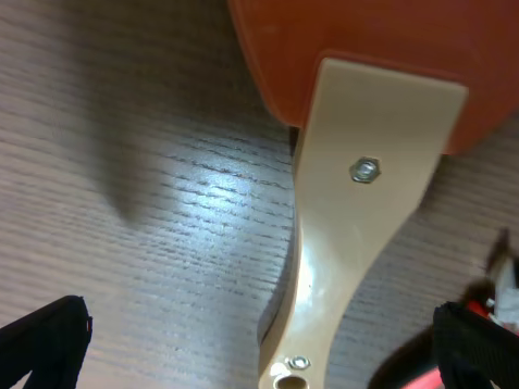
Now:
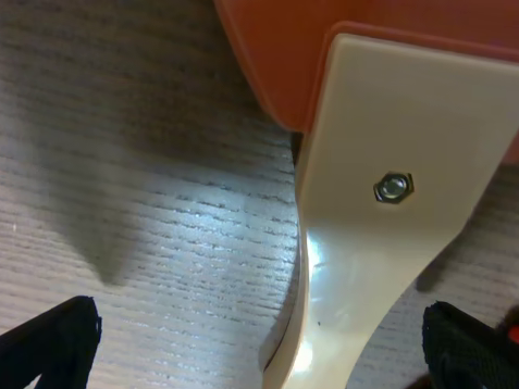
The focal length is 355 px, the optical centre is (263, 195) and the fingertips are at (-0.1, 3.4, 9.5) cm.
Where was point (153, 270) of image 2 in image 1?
[172, 245]
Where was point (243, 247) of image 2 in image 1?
[248, 226]
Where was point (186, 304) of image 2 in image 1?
[198, 278]
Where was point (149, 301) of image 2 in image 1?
[166, 274]
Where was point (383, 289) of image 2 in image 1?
[357, 264]
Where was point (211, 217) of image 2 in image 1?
[224, 200]
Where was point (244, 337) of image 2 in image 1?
[245, 310]
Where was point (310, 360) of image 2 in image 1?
[299, 329]
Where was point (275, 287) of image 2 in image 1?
[273, 263]
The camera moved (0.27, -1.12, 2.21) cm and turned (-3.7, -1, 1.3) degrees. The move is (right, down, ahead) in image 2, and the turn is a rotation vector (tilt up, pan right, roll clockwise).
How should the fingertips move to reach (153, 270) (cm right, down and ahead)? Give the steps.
In image 1: (172, 245)
Lens distortion: small
Corrected for the turn = (172, 245) rotated by (3.7, 1, -1.3) degrees = (180, 224)
Parallax in y = 224 - 270 = -46 px
Pixels from centre = 224 - 195 = 29 px
Depth = (focal length * move down - pixels from centre * move ahead) / parallax = (355 * (-1.12) - 29 * 2.21) / (-46) = (-397.6 - 64.09) / (-46) = -461.69 / (-46) = 10.0 cm
Right of the camera = (x - centre x) * depth / focal length = (153 - 263) * 10.0 / 355 = -3.1 cm
Down from the camera = (y - centre y) * depth / focal length = (270 - 195) * 10.0 / 355 = 2.1 cm
Offset = (right, down, depth) - fingertips = (-3.1, 2.1, 10.0) - (-0.1, 3.4, 9.5) = (-3.0, -1.3, 0.5) cm
Would the fingertips close on that exact spot? maybe
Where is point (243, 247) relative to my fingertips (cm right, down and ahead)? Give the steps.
In image 1: (248, 226)
Lens distortion: small
Corrected for the turn = (248, 226) rotated by (3.7, 1, -1.3) degrees = (255, 203)
Parallax in y = 203 - 247 = -44 px
Pixels from centre = 203 - 195 = 8 px
Depth = (focal length * move down - pixels from centre * move ahead) / parallax = (355 * (-1.12) - 8 * 2.21) / (-44) = (-397.6 - 17.68) / (-44) = -415.28 / (-44) = 9.4 cm
Right of the camera = (x - centre x) * depth / focal length = (243 - 263) * 9.4 / 355 = -0.5 cm
Down from the camera = (y - centre y) * depth / focal length = (247 - 195) * 9.4 / 355 = 1.4 cm
Offset = (right, down, depth) - fingertips = (-0.5, 1.4, 9.4) - (-0.1, 3.4, 9.5) = (-0.4, -2.0, -0.1) cm
Would the fingertips close on that exact spot? no
